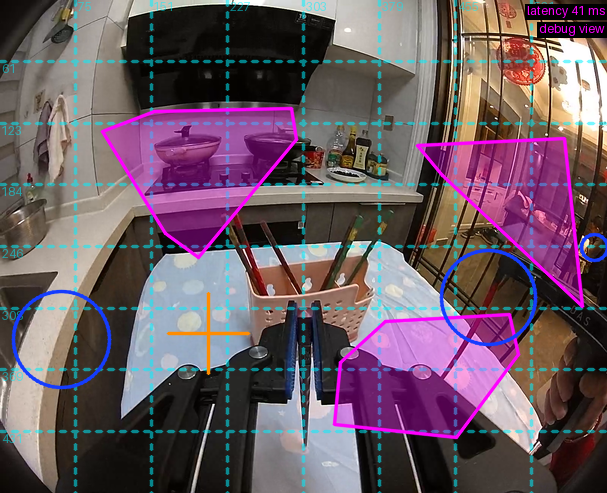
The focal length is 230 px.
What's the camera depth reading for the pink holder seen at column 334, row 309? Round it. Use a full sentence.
The camera's distance to the pink holder seen at column 334, row 309 comes out to 31 cm.
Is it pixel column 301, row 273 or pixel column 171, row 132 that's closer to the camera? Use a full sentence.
Weighing pixel column 301, row 273 against pixel column 171, row 132 for camera distance, the nearer is pixel column 301, row 273.
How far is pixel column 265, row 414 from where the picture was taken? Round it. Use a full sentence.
The scene depth at pixel column 265, row 414 is 25 cm.
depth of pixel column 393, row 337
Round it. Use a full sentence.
Looking through the camera, pixel column 393, row 337 is about 39 cm away.
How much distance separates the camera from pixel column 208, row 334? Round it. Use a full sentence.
The camera's distance to pixel column 208, row 334 comes out to 35 cm.
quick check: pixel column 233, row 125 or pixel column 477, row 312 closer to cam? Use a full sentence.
Of pixel column 233, row 125 and pixel column 477, row 312, the lower depth value goes to pixel column 477, row 312.
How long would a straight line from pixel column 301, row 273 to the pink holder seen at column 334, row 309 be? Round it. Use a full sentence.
The distance of pixel column 301, row 273 from the pink holder seen at column 334, row 309 is about 7 cm.
